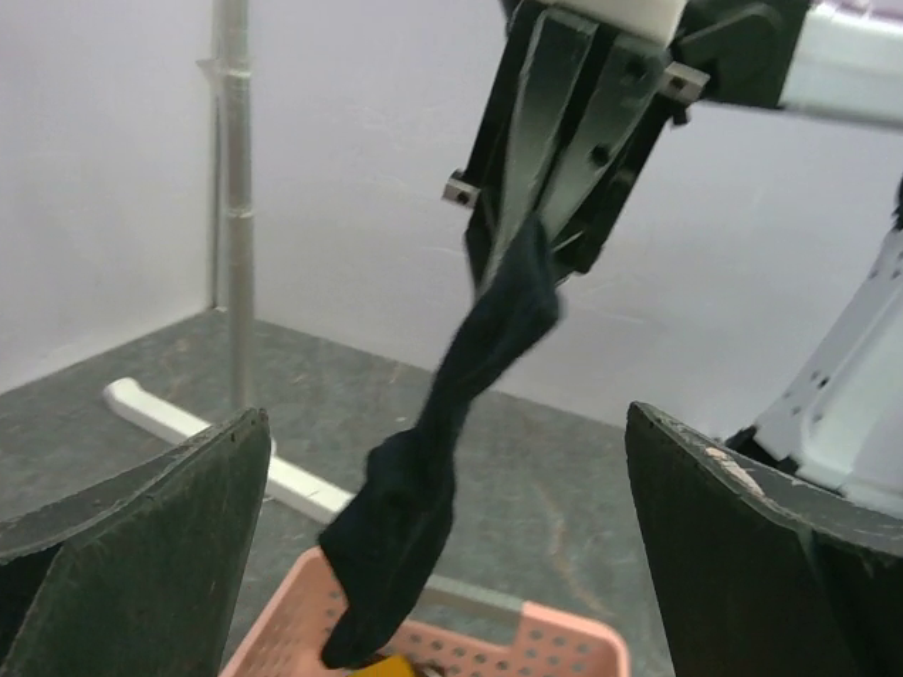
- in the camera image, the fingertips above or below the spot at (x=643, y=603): above
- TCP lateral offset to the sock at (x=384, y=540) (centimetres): left 2.1
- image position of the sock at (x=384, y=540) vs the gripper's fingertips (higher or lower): lower
